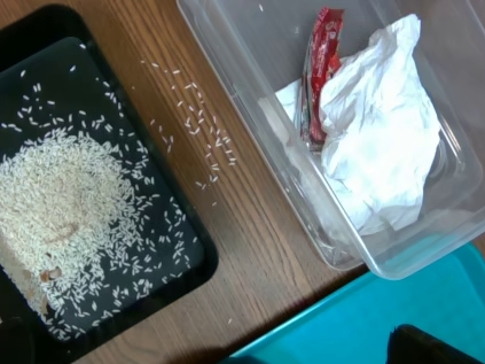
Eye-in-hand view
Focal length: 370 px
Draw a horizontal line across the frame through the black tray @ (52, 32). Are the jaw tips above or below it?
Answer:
Below
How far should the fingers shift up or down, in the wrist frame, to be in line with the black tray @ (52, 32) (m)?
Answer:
0.067 m up
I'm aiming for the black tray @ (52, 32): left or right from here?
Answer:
Left
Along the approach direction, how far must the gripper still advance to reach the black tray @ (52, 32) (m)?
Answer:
0.297 m
